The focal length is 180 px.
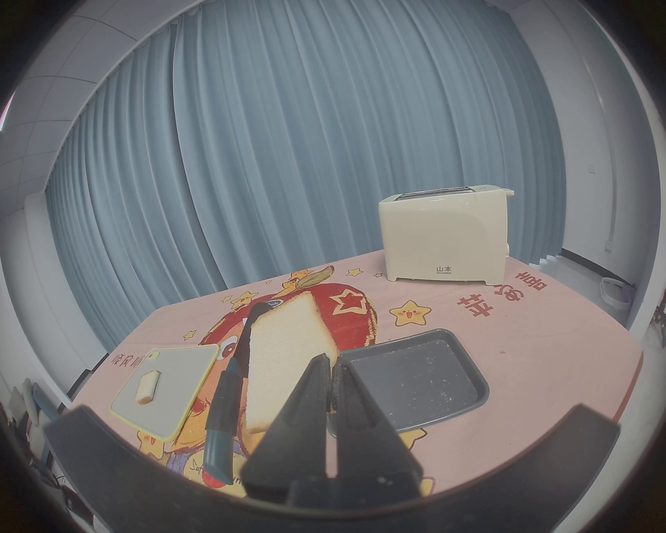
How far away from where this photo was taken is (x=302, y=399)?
5.8 cm

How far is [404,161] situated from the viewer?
858 mm

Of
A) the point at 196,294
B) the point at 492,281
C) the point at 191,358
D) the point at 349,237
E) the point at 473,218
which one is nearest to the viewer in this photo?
the point at 473,218

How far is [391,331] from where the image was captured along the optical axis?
24.0 cm

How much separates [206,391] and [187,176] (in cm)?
110.9

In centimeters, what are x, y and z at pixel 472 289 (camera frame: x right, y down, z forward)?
(24.2, 3.9, 26.1)

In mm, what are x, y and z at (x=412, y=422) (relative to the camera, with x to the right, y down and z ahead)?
(72, 141, 122)

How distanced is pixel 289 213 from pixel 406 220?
77.4 cm

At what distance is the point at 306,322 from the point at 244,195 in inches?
40.77

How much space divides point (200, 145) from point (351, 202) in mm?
951

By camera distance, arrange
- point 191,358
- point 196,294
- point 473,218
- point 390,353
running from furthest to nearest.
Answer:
point 196,294, point 191,358, point 473,218, point 390,353

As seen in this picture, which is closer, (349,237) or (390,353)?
(390,353)

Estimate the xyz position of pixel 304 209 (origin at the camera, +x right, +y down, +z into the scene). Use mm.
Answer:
(-150, -301, 929)

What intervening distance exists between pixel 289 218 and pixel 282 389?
95.4 centimetres

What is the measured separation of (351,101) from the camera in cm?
72.0

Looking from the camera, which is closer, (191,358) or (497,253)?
(497,253)

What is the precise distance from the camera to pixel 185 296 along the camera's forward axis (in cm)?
110.2

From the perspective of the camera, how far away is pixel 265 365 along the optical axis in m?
0.093

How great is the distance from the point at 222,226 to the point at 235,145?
0.472m

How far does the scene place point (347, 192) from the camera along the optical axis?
91.4 cm

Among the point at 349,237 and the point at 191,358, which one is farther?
the point at 349,237

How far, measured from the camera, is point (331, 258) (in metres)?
1.041

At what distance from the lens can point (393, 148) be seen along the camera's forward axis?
84.6 centimetres
